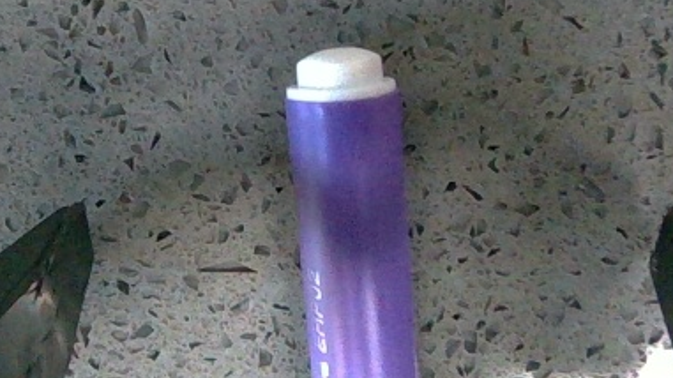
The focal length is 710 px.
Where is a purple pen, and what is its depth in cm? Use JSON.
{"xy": [345, 108], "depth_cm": 9.2}
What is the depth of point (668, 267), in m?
0.099
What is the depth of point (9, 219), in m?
0.105
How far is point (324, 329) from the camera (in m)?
0.097
